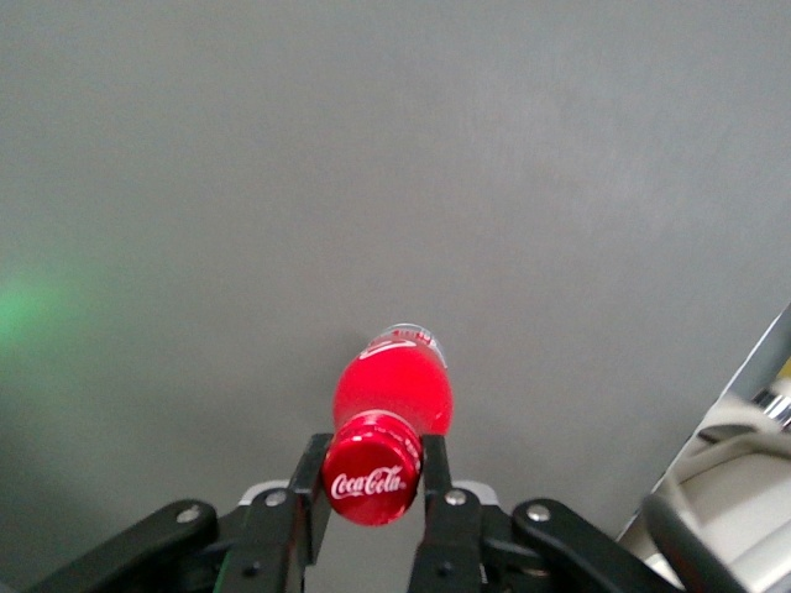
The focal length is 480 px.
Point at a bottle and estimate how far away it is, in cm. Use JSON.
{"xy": [393, 395], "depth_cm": 16.5}
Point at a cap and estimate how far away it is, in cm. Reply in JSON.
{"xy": [372, 462], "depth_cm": 12.5}
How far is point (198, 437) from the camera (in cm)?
43.5
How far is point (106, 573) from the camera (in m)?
0.087
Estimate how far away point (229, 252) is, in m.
0.416
